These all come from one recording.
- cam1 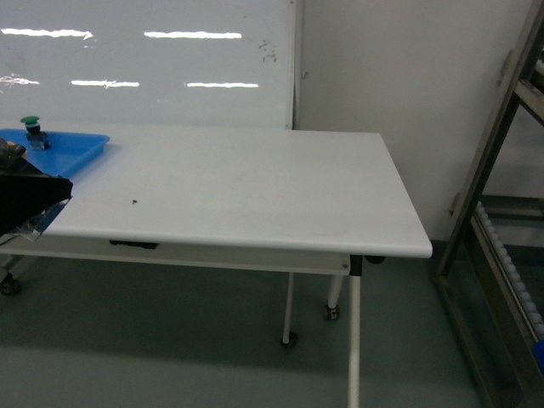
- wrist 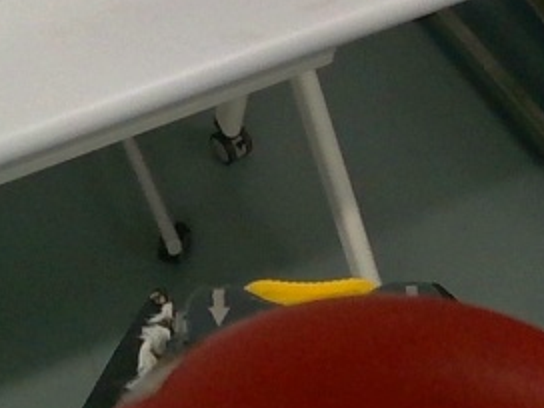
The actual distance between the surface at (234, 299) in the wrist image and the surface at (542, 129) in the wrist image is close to 50.9 in.
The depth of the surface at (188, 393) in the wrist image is 3.1 in.
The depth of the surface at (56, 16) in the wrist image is 19.9 in.
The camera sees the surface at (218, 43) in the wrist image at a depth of 19.5 in.
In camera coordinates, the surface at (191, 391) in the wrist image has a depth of 3.1 in.
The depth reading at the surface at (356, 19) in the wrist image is 20.2 in.
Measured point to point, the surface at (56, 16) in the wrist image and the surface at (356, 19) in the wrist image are 7.6 in apart.
